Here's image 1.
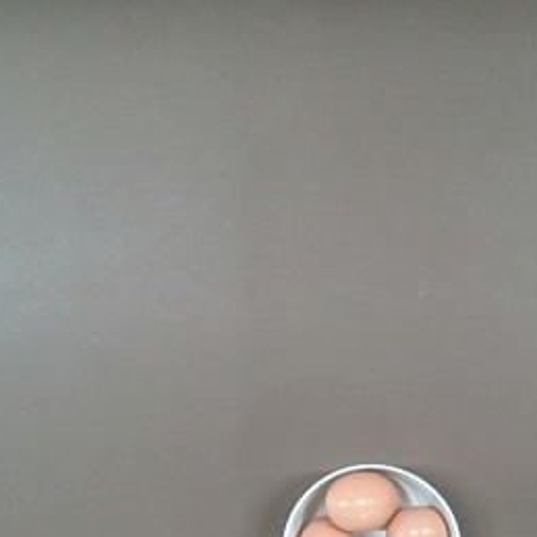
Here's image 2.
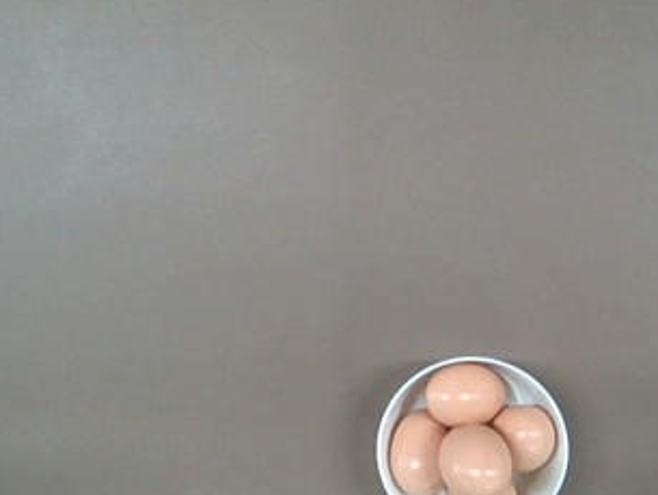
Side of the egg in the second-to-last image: right.
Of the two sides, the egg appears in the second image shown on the right.
